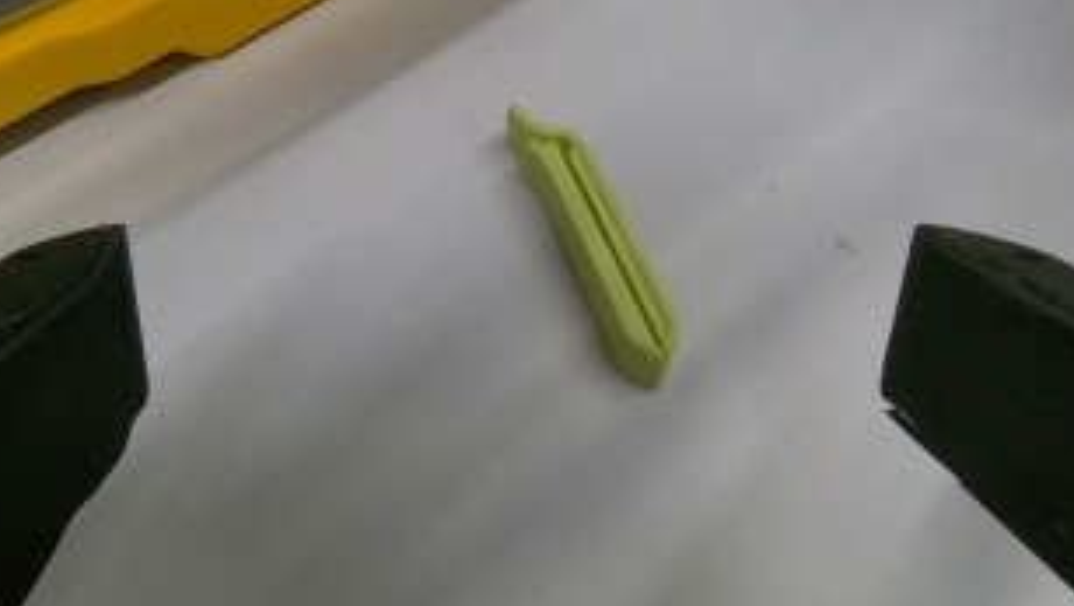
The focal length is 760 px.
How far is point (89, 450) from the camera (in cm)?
8.0
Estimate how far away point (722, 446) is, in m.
0.13
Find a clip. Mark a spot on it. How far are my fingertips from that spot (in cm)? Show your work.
Where the fingertips would meet: pixel (530, 292), depth ≈ 11.2 cm
Clip: pixel (596, 246), depth ≈ 14.2 cm
Ahead = object depth - fingertip depth = 14.2 - 11.2 = 3.0 cm
Right of the fingertips ≈ 1.5 cm
Down from the fingertips ≈ -0.7 cm
Straight-line distance = √(ahead² + right² + down²) = √(3.0² + 1.5² + (-0.7)²) = 3.4 cm
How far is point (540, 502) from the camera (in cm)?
12.7
